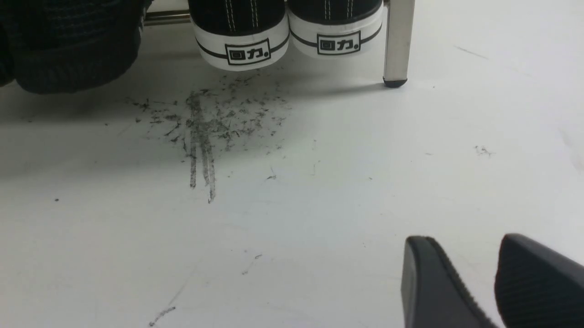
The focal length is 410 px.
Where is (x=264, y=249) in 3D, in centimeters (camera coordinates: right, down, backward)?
(-2.3, 5.1, -26.6)

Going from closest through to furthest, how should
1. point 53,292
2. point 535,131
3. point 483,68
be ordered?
point 53,292 < point 535,131 < point 483,68

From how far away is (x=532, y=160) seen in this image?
0.309m

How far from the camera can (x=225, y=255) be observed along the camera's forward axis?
26.5cm

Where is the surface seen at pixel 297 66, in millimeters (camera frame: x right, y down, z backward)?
(-3, -109, -428)

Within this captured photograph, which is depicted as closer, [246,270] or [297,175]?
[246,270]

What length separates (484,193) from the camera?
289 mm

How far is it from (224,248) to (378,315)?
0.105 meters

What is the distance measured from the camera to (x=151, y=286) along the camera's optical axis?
253 millimetres

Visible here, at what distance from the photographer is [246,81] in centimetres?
41.4

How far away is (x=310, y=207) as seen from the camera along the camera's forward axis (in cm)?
29.0

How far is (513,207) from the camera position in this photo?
0.278 metres

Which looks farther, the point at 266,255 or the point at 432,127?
the point at 432,127

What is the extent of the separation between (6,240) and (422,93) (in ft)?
1.141

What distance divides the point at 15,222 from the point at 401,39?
0.332m

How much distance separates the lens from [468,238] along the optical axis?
263mm

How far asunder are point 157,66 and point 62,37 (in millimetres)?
167

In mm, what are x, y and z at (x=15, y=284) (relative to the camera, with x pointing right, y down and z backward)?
(-178, 71, -259)

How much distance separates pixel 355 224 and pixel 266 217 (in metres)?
0.061

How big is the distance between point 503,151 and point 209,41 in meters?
0.231

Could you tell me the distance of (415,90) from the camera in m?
0.383

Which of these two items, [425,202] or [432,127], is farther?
[432,127]

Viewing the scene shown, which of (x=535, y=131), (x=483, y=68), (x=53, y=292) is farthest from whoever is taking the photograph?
(x=483, y=68)
